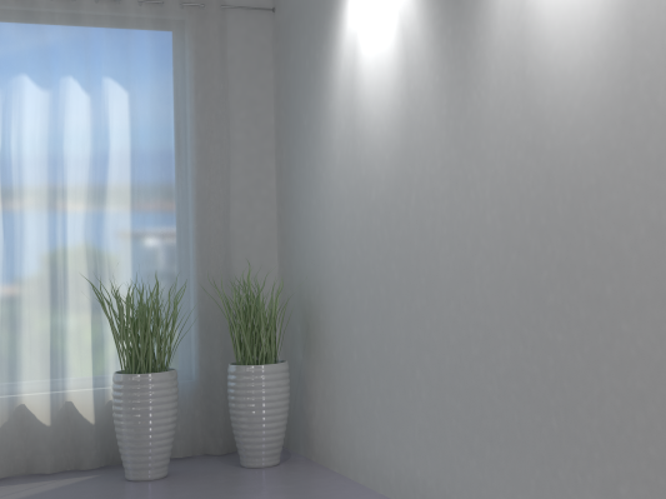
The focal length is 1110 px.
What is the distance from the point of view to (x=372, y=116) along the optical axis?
20.4ft

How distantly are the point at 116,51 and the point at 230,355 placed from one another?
2186mm

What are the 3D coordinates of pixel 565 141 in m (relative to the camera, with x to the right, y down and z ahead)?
(0.92, -0.43, 4.33)

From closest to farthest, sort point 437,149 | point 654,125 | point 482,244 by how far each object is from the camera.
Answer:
point 654,125, point 482,244, point 437,149

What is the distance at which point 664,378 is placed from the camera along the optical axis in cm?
378

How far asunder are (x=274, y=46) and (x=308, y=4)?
0.77 metres

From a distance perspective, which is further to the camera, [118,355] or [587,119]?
[118,355]

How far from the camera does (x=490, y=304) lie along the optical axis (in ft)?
16.3

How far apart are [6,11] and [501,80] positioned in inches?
151

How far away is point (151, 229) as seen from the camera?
762cm

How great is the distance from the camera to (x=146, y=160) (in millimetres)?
7591

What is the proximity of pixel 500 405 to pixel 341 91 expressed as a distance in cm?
250

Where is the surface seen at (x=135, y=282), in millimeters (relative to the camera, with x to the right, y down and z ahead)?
(-1289, 208, 7512)

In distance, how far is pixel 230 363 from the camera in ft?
24.0

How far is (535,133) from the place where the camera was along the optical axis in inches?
179

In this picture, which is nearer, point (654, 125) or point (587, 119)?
point (654, 125)

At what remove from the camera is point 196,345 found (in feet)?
25.4

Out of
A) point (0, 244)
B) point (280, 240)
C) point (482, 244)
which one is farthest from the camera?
point (280, 240)

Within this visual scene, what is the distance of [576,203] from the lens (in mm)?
4266

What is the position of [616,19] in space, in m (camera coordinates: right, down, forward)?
(1.04, -0.85, 3.97)

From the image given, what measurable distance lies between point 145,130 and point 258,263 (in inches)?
47.2

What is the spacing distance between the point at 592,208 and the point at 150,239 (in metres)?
4.09

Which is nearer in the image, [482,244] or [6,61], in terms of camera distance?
[482,244]
